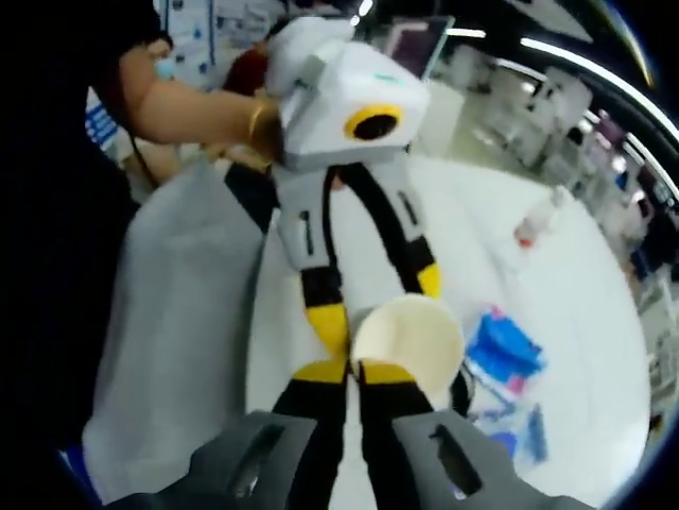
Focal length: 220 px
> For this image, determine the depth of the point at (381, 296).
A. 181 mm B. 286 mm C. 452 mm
B
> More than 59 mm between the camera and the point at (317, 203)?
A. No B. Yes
B
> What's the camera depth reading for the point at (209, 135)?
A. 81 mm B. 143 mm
B
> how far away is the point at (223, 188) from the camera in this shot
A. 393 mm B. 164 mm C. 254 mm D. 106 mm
C
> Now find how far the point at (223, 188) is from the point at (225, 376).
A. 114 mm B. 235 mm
B
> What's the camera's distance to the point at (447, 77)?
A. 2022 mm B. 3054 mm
B
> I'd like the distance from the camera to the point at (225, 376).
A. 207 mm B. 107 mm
A
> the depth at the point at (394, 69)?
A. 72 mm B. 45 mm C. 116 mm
A
